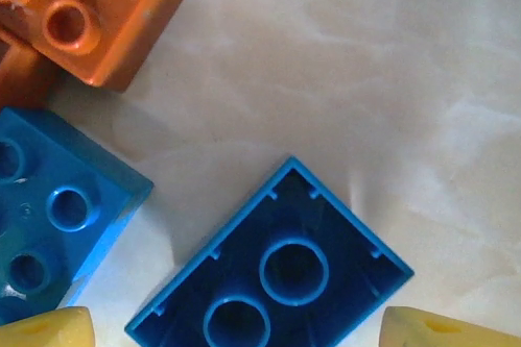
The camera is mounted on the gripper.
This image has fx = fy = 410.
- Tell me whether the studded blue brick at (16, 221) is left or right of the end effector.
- Left
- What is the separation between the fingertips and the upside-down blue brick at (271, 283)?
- 20 millimeters
